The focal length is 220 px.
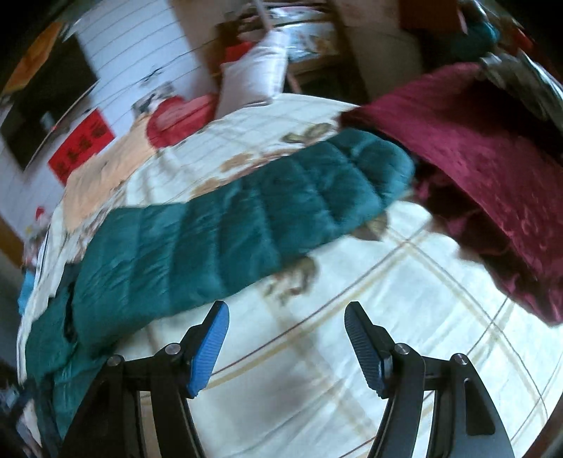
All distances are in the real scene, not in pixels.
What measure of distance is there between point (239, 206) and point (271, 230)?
56mm

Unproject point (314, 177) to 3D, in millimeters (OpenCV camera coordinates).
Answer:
(30, -71, 200)

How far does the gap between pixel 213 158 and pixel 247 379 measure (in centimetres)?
37.2

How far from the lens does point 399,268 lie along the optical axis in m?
0.147

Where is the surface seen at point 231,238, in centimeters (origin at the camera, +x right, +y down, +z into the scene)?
(-4.5, -1.0, 18.4)

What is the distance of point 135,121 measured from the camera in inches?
32.91

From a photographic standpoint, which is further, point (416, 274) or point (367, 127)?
point (367, 127)

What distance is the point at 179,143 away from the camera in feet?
1.806

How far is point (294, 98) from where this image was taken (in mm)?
486

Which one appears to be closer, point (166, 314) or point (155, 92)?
point (166, 314)

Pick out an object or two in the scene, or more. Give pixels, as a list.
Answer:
- dark red blanket [492,176]

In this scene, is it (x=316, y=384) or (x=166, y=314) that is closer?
(x=316, y=384)

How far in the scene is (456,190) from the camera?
0.499 feet

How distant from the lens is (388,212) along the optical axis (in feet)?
0.589

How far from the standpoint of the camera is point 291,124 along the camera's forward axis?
0.362m

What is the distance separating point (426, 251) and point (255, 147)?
0.308 metres

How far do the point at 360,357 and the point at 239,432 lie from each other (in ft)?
0.339

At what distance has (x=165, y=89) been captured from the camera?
80.7 centimetres
